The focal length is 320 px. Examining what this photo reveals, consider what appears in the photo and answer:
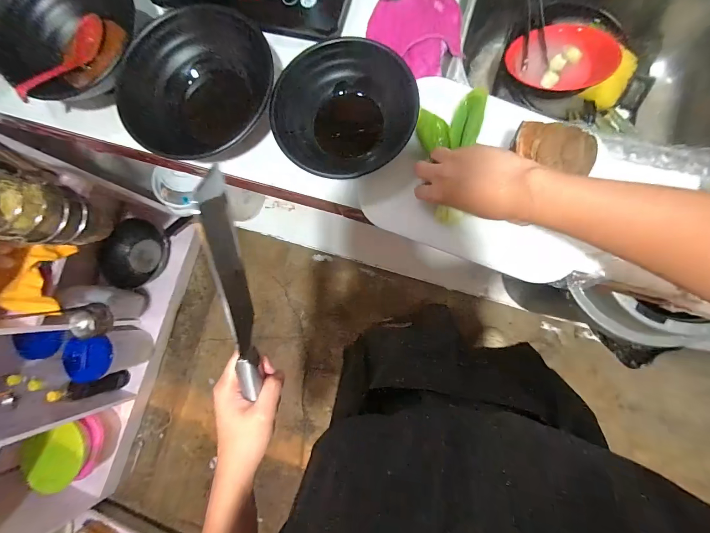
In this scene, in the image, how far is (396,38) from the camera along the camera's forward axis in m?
0.414

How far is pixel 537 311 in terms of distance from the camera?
47.81 inches

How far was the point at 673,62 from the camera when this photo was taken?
20.89 inches

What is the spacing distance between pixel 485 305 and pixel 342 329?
22.73 inches

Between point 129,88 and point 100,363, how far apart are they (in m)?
1.114

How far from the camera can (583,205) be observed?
24.3 cm

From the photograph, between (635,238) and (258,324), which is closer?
(635,238)

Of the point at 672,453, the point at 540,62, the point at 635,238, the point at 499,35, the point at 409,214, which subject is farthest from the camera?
the point at 672,453

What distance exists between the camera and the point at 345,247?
1.446m

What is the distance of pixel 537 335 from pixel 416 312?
0.466 meters

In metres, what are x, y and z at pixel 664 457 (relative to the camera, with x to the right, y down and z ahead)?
(1.036, 0.638, 1.070)

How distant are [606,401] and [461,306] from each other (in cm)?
62.5

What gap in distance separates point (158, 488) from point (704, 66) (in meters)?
1.997

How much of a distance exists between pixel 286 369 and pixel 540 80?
4.016 feet

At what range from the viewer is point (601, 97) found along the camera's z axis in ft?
1.588

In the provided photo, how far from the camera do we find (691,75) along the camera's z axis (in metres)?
0.515

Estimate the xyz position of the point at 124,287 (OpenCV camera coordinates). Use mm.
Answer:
(-886, 82, 1212)

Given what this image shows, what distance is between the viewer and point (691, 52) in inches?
19.94

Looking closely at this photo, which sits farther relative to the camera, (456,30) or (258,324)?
(258,324)

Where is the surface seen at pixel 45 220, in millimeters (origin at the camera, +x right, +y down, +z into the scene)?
(-616, -91, 628)

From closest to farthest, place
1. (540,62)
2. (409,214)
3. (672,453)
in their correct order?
1. (409,214)
2. (540,62)
3. (672,453)

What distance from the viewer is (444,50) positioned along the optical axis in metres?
0.410

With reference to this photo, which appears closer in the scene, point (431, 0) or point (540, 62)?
point (431, 0)
